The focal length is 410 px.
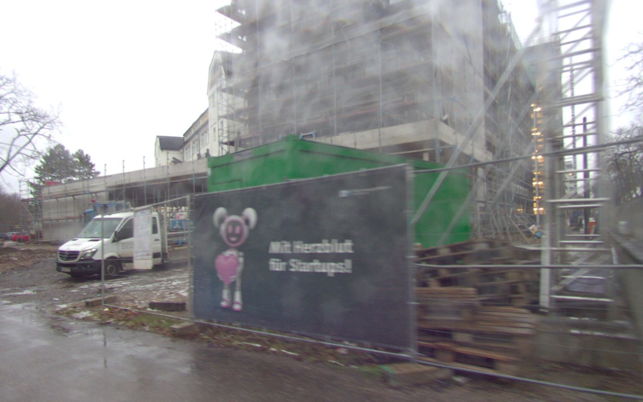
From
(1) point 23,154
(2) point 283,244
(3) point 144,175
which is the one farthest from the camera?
(3) point 144,175

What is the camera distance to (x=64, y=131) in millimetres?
24200

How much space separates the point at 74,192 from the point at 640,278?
40.6 m

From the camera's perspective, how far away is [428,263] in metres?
3.85

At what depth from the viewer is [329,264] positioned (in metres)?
4.47

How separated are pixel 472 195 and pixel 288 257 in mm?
3454

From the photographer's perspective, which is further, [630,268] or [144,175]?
[144,175]

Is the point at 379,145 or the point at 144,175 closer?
the point at 379,145

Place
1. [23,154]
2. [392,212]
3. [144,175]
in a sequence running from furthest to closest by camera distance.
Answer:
[144,175], [23,154], [392,212]

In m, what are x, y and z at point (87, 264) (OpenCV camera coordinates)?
(-7.52, 1.99, 12.76)

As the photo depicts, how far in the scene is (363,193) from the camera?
171 inches

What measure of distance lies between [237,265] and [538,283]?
3975mm

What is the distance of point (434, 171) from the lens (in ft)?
30.6

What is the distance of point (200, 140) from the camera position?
6798 cm

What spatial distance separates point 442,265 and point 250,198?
2.58 m

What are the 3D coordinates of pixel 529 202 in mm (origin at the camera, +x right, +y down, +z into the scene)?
(31620, 296, 65391)

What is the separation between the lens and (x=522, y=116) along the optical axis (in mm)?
6457

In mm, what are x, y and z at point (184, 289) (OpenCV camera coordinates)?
(-3646, 2269, 10668)

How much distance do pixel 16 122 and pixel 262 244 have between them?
24523 mm

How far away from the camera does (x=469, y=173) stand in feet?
34.6

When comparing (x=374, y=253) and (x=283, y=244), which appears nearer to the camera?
(x=374, y=253)

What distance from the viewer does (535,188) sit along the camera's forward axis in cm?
6500

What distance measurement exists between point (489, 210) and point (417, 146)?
12.3m
